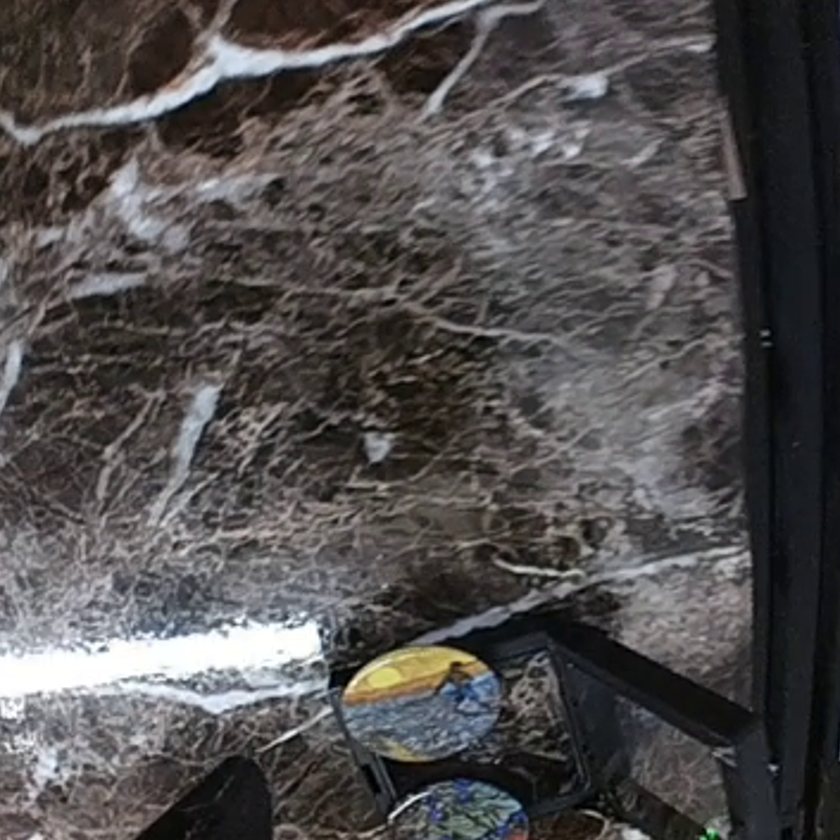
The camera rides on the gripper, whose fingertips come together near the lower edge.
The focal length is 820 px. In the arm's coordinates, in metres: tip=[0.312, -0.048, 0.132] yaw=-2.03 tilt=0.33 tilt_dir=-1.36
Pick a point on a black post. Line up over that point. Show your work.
Black post: pixel (769, 298)
Where the gripper would land: (426, 482)
Error right in the image ~ 0.110 m
Error up in the image ~ 0.042 m
Image right, in the arm's axes = (cos(yaw), sin(yaw)) = (cos(-2.03), sin(-2.03)) = (-0.443, -0.896)
Image up, in the arm's axes = (-sin(yaw), cos(yaw)) = (0.896, -0.443)
Move = error right * image right + error up * image up = 0.110 * (-0.443, -0.896) + 0.042 * (0.896, -0.443) = (-0.011, -0.117) m
New position = tip + move = (0.312, -0.048) + (-0.011, -0.117) = (0.301, -0.165) m
Length of the move = sqrt((-0.011)**2 + (-0.117)**2) = 0.118 m
Lined up before moving (within 0.02 m)? 0.118 >= 0.02, so no
